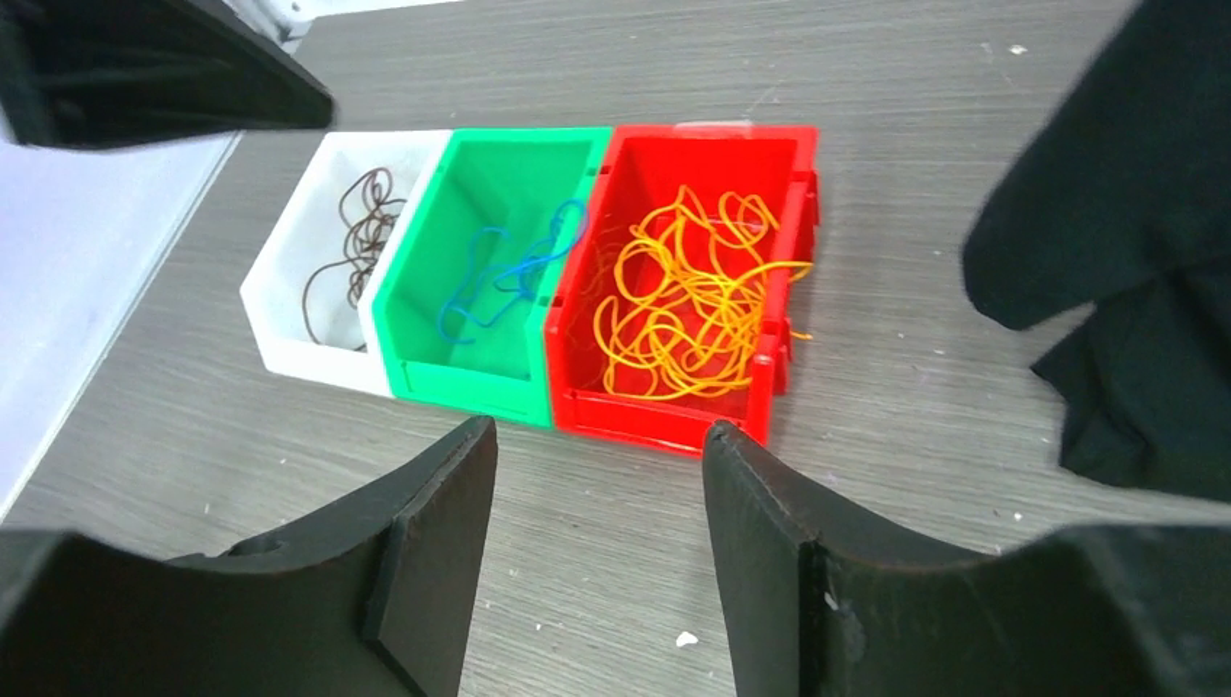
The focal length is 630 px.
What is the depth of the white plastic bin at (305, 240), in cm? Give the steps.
Physical size ≈ 18.6 cm
Opposite edges: (307, 380), (363, 132)
Size in pixels = √((363 − 307)² + (380 − 132)²) = 254 px
Depth = focal length × physical size ÷ size in pixels = 630 × 18.6 ÷ 254 = 46.1 cm
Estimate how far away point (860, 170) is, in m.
0.404
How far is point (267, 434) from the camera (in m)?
0.473
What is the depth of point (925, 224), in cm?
37.4
